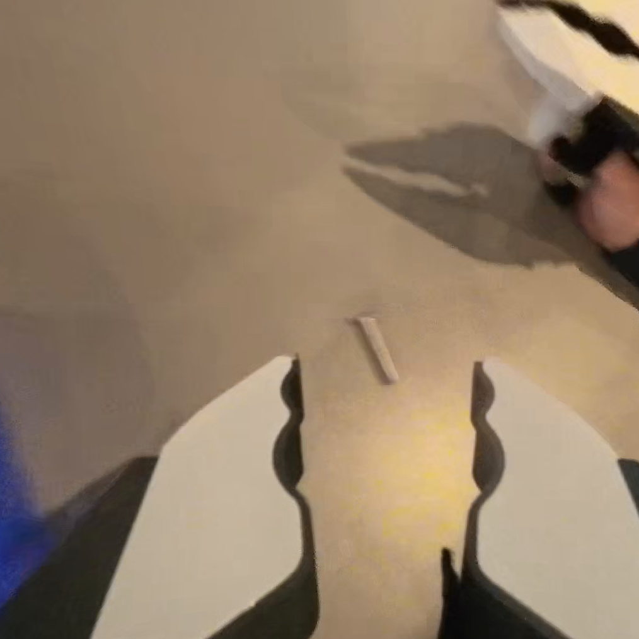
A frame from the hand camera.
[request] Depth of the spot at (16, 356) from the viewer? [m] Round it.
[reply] That's 0.27 m.
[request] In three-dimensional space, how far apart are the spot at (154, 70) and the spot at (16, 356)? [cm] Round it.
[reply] ~19 cm
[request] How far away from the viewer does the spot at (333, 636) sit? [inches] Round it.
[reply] It's about 9 in away.
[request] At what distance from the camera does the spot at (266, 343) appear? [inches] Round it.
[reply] Estimated at 11 in.
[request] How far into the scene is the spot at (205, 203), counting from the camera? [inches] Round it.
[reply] 12 in, roughly.
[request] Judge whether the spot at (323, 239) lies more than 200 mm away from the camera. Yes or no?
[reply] yes
